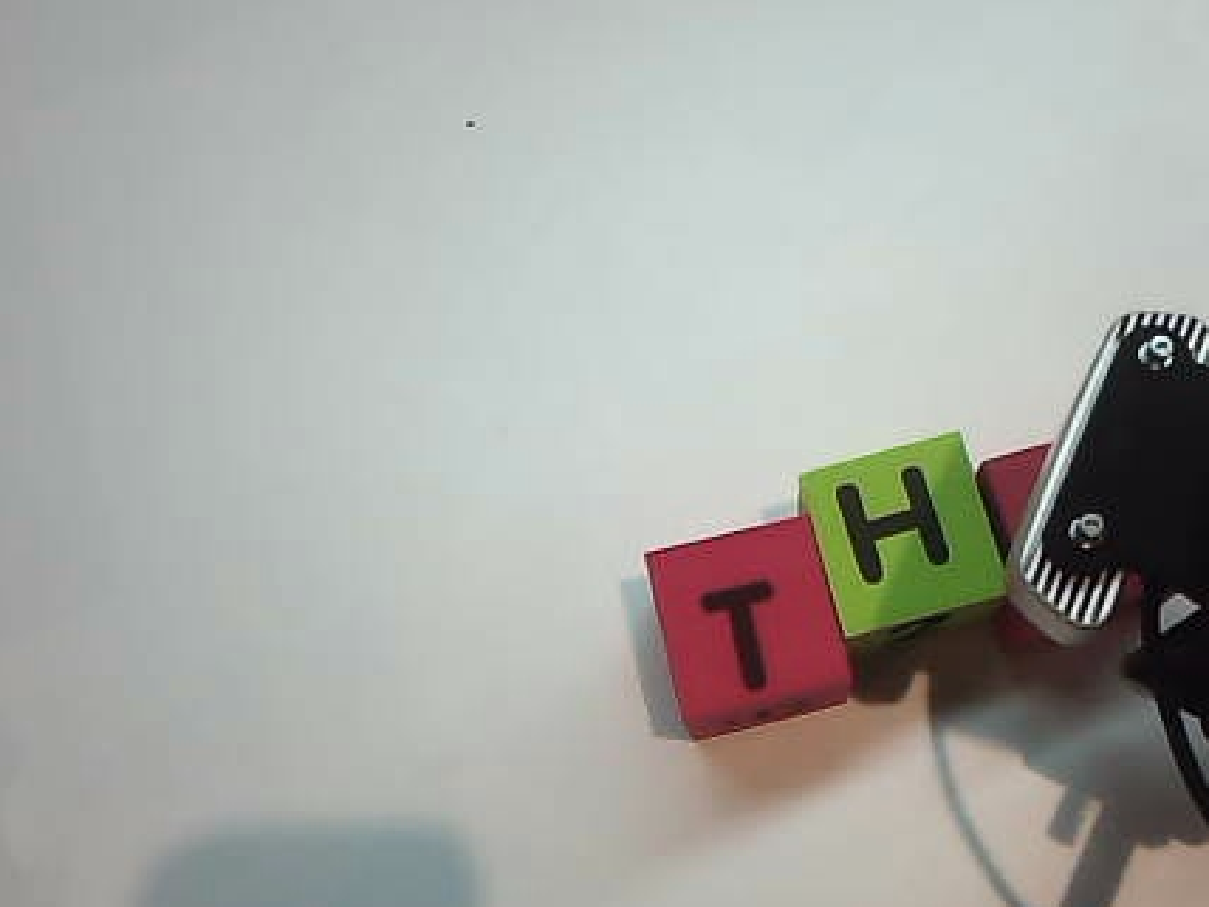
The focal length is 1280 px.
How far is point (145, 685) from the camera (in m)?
0.413
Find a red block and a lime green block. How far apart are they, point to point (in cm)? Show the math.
Red block: pixel (747, 617), depth ≈ 36.7 cm
Lime green block: pixel (910, 555), depth ≈ 37.1 cm
Offset across the image ≈ 5.1 cm
Depth offset = 37.1 − 36.7 = 0.4 cm
Distance = √(offset across the image² + depth offset²) = √(5.1² + 0.4²) = 5.1 cm
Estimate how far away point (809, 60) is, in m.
0.470
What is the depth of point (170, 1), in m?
0.480
